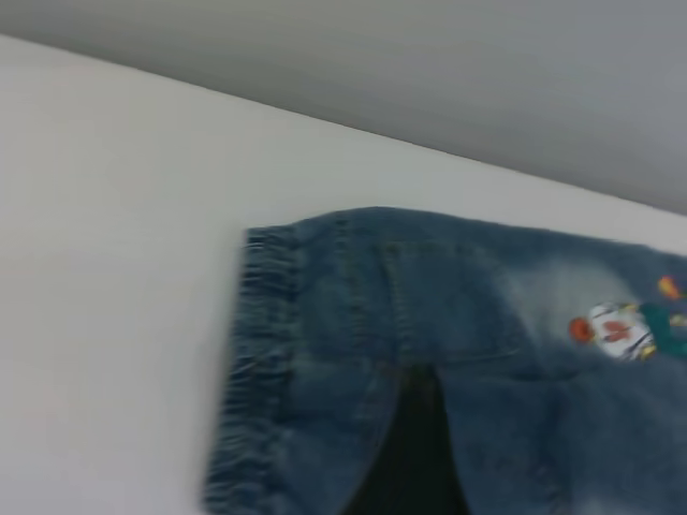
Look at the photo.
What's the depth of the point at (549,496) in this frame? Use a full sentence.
The point at (549,496) sits 50.8 cm from the camera.
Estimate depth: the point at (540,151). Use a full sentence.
Relative to the camera, the point at (540,151) sits at a depth of 77.3 cm.
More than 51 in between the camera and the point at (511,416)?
No.
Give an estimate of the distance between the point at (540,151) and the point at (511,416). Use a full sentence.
The point at (540,151) and the point at (511,416) sit about 36.0 cm from each other.
